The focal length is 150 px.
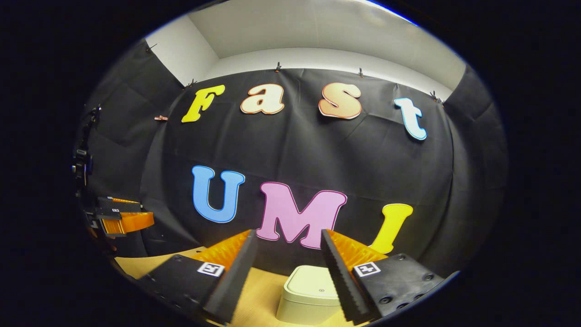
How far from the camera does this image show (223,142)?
0.633 m

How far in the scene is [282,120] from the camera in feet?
2.035

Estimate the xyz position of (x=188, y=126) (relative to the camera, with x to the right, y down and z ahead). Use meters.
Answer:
(-0.563, -0.237, 0.654)

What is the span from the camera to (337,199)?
514mm

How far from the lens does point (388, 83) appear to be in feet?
1.898

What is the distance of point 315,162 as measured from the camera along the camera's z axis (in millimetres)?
558

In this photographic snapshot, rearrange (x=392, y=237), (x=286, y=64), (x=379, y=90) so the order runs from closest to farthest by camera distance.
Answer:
(x=392, y=237) < (x=379, y=90) < (x=286, y=64)

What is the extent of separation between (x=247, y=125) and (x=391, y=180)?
2.220 ft

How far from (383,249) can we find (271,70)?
1217mm

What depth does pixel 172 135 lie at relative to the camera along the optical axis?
664 mm

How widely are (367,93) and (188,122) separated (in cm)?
96.9

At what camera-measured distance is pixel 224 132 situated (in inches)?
25.14

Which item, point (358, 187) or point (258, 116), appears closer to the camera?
point (358, 187)

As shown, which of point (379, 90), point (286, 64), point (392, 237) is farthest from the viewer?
point (286, 64)

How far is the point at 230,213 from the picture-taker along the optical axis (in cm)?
58.5

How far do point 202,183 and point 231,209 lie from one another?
0.652 ft

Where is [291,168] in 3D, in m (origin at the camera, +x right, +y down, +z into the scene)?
(0.005, 0.023, 0.570)

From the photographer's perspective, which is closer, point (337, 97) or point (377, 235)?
point (377, 235)

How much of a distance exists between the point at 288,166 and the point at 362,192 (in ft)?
1.015

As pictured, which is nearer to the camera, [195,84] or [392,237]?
[392,237]

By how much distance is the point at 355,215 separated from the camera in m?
0.492

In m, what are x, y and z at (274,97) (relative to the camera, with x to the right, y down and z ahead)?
(-0.077, -0.373, 0.660)

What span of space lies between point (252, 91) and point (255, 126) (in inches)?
10.49
